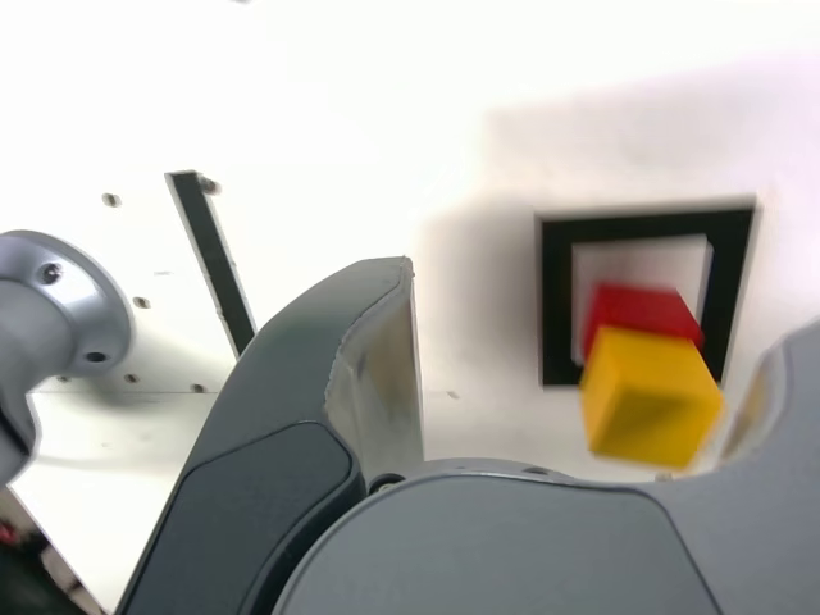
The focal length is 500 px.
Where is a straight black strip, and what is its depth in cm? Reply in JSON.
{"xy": [197, 217], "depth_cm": 27.6}
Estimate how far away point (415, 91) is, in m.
0.225
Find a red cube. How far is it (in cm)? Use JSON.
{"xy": [654, 310], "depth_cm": 23.3}
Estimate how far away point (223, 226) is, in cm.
27.6
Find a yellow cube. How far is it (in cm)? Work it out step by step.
Location: (650, 393)
Endpoints: (581, 386), (720, 410)
Apparent size = sqrt((720 - 581)^2 + (410 - 386)^2) = 141 px
True size: about 5.9 cm
Distance = focal length * true size / apparent size = 500 * 5.9 / 141 = 20.9 cm
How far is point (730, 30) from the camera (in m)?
0.194
